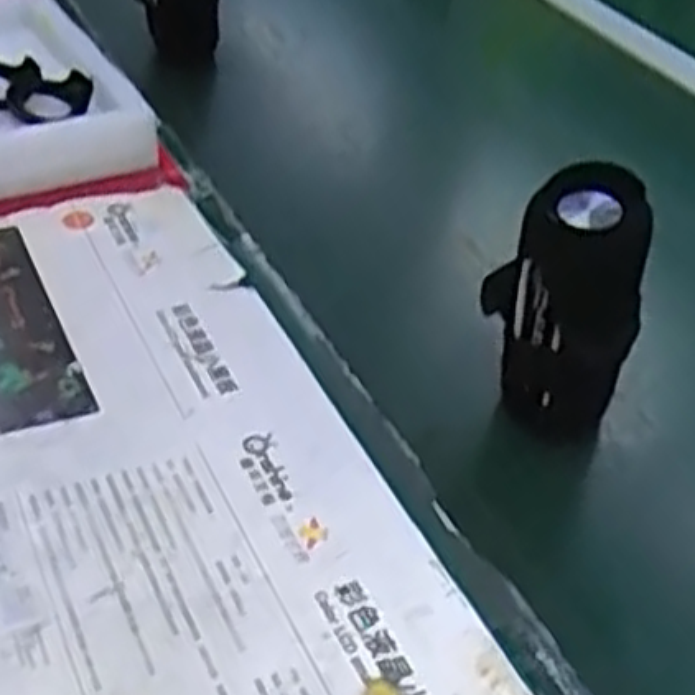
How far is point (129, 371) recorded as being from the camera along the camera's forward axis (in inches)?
26.07

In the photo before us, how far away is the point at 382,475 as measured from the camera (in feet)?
2.015

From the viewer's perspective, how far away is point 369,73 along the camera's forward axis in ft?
3.940

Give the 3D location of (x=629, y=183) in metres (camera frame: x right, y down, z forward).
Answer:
(0.148, -0.086, 0.602)

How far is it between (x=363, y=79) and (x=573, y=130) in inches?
11.13

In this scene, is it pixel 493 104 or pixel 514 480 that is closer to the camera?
pixel 514 480

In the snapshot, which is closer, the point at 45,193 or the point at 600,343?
the point at 600,343

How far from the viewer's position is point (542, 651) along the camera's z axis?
20.52 inches

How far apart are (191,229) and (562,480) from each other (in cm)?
30.5

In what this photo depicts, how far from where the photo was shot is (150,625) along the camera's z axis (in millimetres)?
519

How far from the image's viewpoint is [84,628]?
0.520m

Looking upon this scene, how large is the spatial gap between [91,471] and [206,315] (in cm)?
16.4

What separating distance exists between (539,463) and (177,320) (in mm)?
242

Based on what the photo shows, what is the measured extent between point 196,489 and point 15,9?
2.235ft

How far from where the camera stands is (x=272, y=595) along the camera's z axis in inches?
21.29

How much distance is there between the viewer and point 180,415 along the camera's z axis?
2.065 feet

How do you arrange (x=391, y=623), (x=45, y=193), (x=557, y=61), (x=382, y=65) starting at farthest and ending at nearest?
(x=557, y=61) > (x=382, y=65) > (x=45, y=193) > (x=391, y=623)

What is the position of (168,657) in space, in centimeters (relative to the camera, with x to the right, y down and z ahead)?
(-8.2, 14.2, 50.5)

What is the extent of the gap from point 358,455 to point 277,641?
140mm

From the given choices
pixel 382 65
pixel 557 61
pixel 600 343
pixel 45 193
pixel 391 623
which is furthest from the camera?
pixel 557 61

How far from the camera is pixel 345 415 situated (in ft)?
2.171

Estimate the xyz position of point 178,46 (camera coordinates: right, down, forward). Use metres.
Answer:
(-0.167, -0.296, 1.102)
